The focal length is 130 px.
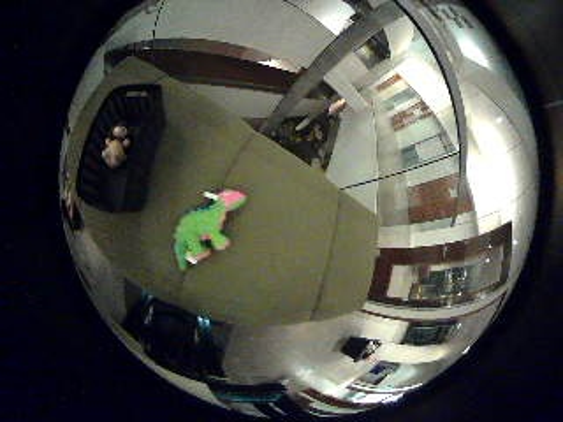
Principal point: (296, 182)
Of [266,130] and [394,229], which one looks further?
[266,130]

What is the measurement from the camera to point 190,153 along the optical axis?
0.36m

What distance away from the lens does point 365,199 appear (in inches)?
94.68

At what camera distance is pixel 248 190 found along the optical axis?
45.9 cm

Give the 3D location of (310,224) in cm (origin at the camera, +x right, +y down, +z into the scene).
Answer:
(5.4, 20.7, 57.6)

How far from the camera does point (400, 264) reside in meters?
1.28

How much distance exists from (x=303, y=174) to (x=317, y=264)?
0.43 meters

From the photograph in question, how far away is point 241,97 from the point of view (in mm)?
3888

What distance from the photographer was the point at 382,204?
216.1 centimetres

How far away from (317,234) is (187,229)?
51.2 cm

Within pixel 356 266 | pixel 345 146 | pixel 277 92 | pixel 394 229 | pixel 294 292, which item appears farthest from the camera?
pixel 277 92

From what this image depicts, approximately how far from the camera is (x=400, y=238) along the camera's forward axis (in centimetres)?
164.3

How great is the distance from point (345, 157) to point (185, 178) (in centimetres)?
373.4

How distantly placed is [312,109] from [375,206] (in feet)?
17.12

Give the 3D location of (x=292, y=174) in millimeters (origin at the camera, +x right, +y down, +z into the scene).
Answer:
(-26, -15, 598)

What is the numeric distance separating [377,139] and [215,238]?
384.1 centimetres

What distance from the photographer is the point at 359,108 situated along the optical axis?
4.41 metres

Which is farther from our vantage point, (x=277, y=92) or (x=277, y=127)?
(x=277, y=127)

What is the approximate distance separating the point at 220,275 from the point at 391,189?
2.77 metres

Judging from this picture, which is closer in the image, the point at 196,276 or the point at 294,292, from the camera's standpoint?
the point at 196,276

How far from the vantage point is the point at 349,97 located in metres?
4.22

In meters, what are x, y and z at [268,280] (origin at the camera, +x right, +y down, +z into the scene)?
(-0.109, 0.368, 0.395)

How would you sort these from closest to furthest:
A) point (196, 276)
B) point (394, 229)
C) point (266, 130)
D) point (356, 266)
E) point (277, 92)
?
point (196, 276) < point (356, 266) < point (394, 229) < point (277, 92) < point (266, 130)
